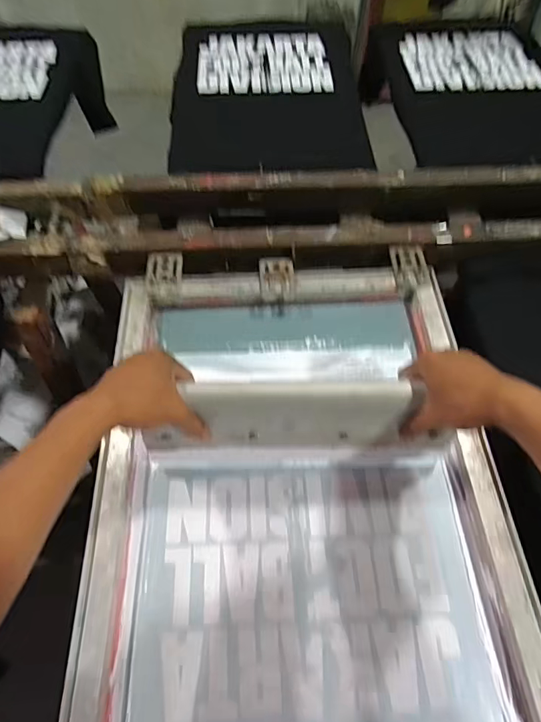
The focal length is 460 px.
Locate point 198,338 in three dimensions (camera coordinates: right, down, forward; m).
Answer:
(-0.104, -0.032, 0.660)

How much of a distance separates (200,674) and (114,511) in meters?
0.185

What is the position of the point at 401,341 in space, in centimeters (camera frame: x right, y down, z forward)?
(18.9, -2.7, 66.5)

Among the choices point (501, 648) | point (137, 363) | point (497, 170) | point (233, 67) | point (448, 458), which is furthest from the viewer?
point (233, 67)

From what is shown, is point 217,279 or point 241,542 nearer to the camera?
point 241,542

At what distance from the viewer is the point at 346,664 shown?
459mm

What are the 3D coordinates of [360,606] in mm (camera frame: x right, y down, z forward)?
(95, 259, 487)

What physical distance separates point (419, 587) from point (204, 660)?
0.237 metres

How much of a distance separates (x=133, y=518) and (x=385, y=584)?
29.1 centimetres

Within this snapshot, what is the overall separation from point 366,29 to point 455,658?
1389mm

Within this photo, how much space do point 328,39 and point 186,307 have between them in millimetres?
870

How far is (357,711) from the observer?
43.8cm

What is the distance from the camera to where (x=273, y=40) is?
1137 mm

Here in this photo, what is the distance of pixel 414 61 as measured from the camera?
1.089m

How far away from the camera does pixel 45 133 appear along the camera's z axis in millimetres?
1079

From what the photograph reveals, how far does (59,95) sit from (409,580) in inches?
47.05

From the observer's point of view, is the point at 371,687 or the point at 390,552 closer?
the point at 371,687

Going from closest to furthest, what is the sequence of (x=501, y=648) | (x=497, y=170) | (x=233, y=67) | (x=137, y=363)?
(x=137, y=363), (x=501, y=648), (x=497, y=170), (x=233, y=67)

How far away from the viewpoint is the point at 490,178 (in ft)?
2.648

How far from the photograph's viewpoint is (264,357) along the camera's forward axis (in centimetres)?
65.5

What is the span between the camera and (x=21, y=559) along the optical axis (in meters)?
0.316

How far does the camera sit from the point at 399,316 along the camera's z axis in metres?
0.676

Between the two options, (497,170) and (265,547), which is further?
(497,170)
